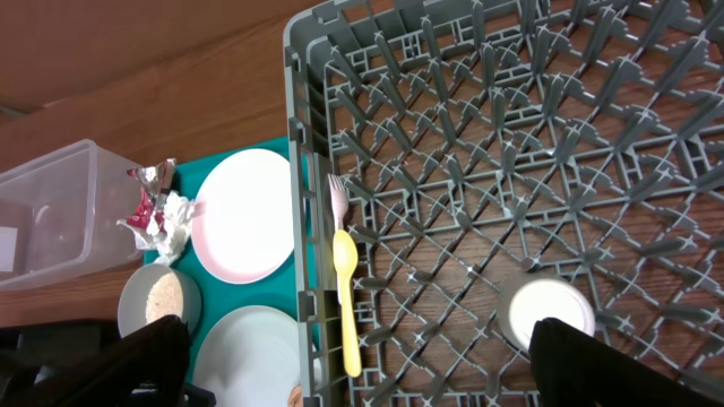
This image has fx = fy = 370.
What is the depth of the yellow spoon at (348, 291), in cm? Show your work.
Real size ≈ 15.5 cm
Edges: (342, 229), (357, 375)
Apparent size = √((357 - 342)² + (375 - 229)²) = 147 px
Depth = focal length · real size / apparent size = 370 · 15.5 / 147 = 39.0 cm
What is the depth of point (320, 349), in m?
0.365
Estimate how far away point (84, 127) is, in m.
0.712
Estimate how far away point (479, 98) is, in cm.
42.4
